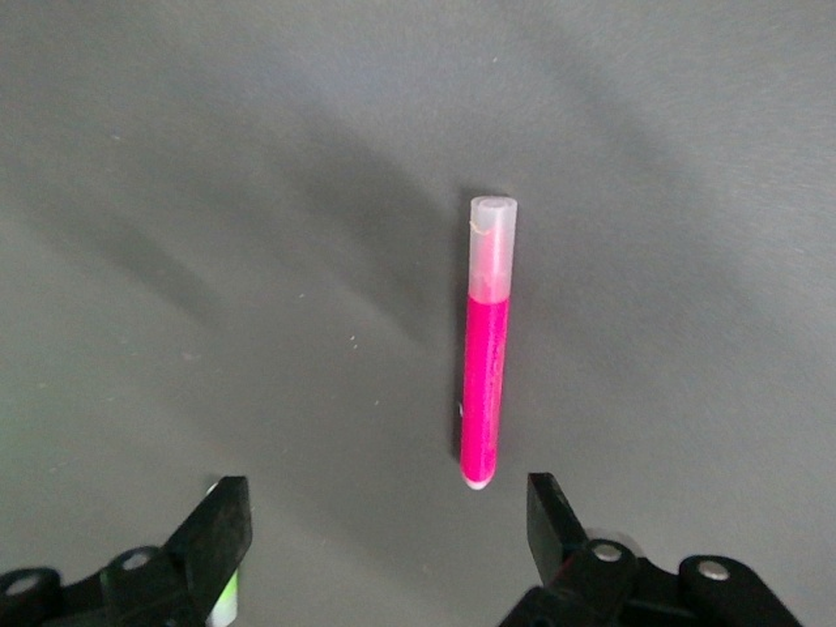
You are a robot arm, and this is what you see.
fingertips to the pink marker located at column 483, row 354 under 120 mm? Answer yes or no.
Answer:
Yes
